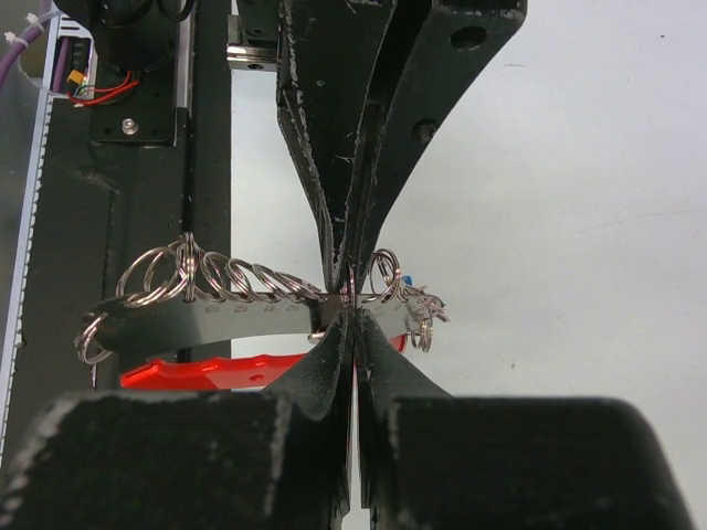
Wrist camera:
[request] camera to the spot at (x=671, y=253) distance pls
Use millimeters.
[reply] 456 millimeters
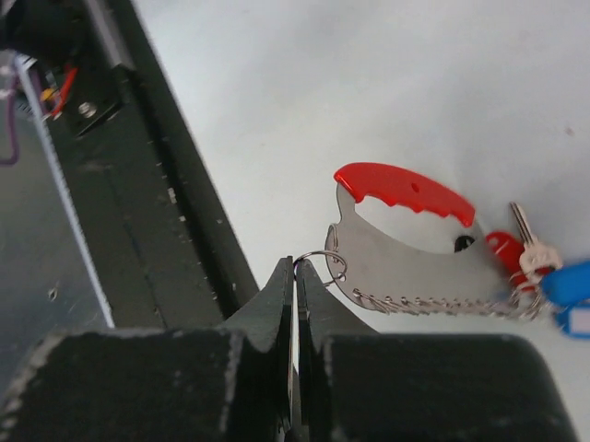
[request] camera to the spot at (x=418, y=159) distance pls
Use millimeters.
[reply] 267 millimeters
